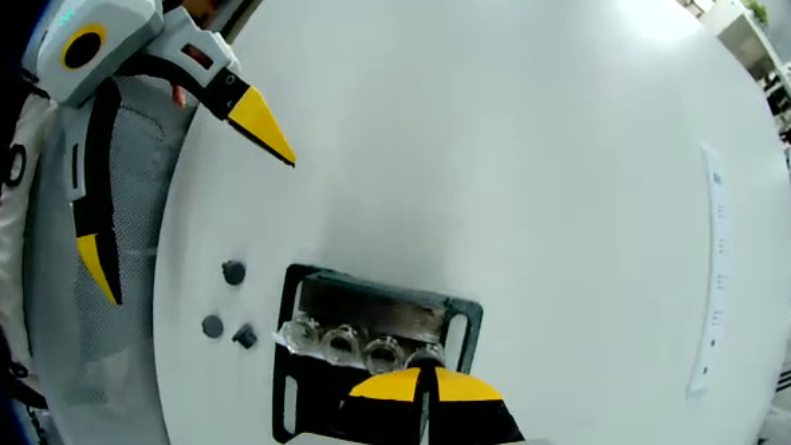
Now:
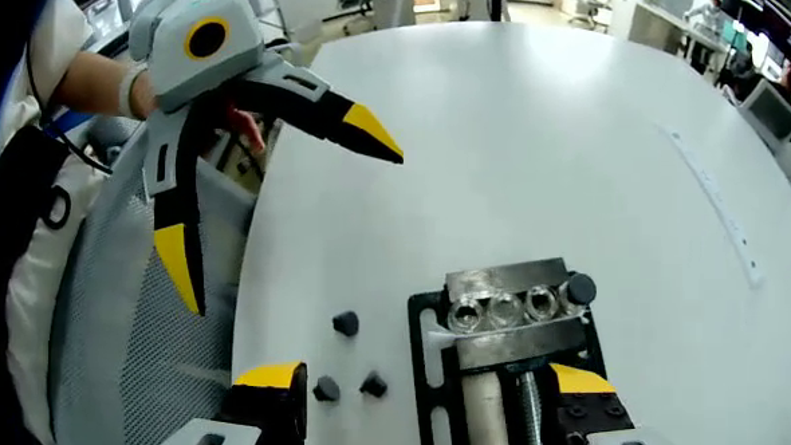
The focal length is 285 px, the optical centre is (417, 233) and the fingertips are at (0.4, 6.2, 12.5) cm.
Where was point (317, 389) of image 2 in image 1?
[203, 324]
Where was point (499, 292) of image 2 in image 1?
[341, 326]
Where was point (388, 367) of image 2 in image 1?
[259, 324]
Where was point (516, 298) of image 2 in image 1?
[357, 341]
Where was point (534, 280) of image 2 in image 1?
[392, 325]
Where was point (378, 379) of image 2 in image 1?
[249, 334]
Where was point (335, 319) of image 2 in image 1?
[226, 266]
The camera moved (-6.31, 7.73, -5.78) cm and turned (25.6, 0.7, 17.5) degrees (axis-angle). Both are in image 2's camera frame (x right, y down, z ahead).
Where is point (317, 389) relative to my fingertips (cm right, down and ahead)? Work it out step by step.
Same point in image 1: (203, 324)
Lens distortion: too large to triangulate
Depth ≈ 16.8 cm
Right of the camera ≈ -7.0 cm
Down from the camera ≈ 10.9 cm
From the fingertips = (right, down, depth) - fingertips = (-7.0, 10.9, 16.8) - (0.4, 6.2, 12.5) = (-7.4, 4.7, 4.3) cm
Would closing now pinch that exact spot? no
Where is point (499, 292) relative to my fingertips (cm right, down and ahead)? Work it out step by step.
Same point in image 1: (341, 326)
Lens distortion: small
Without the rotation = (341, 326) rotated by (-25.6, -0.7, -17.5) degrees = (377, 533)
Disparity in y = 533 - 292 = 241 px
Pixels from centre = 533 - 233 = 300 px
Depth = (focal length * move down - pixels from centre * move ahead) / disparity = (285 * 7.73 - 300 * (-5.78)) / 241 = (2203.05 - (-1734)) / 241 = 3937.05 / 241 = 16.3 cm
Right of the camera ≈ 4.9 cm
Down from the camera ≈ 3.6 cm
From the fingertips = (right, down, depth) - fingertips = (4.9, 3.6, 16.3) - (0.4, 6.2, 12.5) = (4.5, -2.6, 3.8) cm
Would closing now pinch that exact spot? no
